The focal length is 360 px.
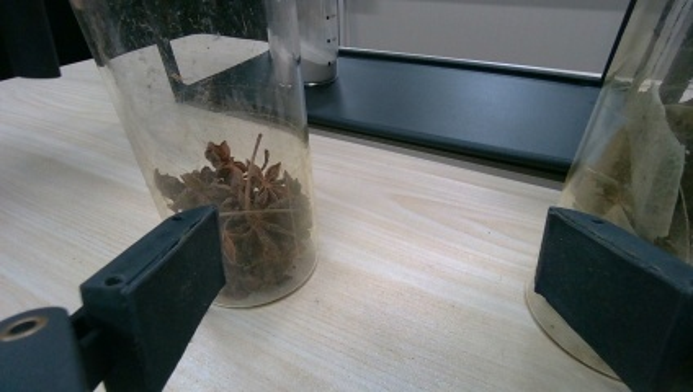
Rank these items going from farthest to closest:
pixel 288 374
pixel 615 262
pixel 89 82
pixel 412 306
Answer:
pixel 89 82 → pixel 412 306 → pixel 288 374 → pixel 615 262

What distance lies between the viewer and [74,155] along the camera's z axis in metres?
0.276

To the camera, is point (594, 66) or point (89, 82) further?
point (594, 66)

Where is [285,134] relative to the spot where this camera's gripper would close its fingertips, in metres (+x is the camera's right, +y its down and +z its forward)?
(-0.030, -0.030, 0.012)

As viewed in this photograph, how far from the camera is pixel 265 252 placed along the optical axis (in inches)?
5.57

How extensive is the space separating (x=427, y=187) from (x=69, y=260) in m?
0.206

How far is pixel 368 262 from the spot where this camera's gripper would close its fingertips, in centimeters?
7.0

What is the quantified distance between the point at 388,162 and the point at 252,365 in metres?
0.165

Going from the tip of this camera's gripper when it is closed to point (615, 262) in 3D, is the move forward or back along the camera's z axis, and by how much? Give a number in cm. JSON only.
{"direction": "back", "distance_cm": 4.0}

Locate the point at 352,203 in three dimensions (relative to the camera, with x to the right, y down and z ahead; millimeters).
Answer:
(4, 4, 218)

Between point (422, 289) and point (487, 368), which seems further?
point (422, 289)

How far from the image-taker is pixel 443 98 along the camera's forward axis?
333mm

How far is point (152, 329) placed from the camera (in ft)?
0.205

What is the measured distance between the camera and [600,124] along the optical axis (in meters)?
0.108

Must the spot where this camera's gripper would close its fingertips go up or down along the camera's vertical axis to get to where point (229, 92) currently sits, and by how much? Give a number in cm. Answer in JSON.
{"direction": "up", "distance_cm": 4.0}

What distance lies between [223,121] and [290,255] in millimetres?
65

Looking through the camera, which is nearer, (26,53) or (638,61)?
(638,61)

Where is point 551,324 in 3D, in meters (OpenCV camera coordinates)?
(0.083, 0.051, 0.142)

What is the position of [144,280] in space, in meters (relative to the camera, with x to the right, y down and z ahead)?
(-0.034, 0.014, 0.060)

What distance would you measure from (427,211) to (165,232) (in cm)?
16.0

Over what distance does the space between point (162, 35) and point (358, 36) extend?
178.8 cm

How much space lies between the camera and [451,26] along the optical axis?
150.1cm

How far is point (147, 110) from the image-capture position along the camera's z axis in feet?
0.349

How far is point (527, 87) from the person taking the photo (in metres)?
0.352

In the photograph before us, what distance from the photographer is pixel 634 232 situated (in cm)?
9.2

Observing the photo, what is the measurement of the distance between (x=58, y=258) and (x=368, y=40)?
1737 mm

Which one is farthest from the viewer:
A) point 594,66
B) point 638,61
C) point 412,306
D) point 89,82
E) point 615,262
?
point 594,66
